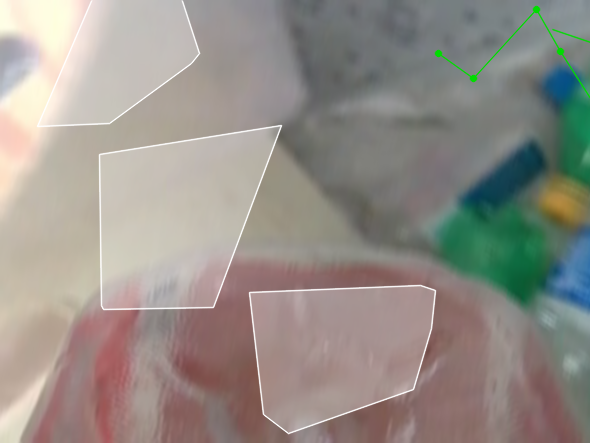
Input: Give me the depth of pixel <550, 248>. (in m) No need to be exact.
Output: ~0.41 m.
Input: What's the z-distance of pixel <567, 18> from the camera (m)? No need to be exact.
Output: ~0.54 m.
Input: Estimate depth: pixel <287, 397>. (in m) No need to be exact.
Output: ~0.08 m.
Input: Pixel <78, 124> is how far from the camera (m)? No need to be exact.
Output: ~0.22 m.
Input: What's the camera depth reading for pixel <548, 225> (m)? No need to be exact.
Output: ~0.41 m.
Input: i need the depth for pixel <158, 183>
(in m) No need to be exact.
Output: ~0.25 m.
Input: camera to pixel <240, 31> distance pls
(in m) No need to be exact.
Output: ~0.29 m.
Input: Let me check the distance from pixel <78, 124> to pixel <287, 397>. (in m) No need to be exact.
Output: ~0.17 m.
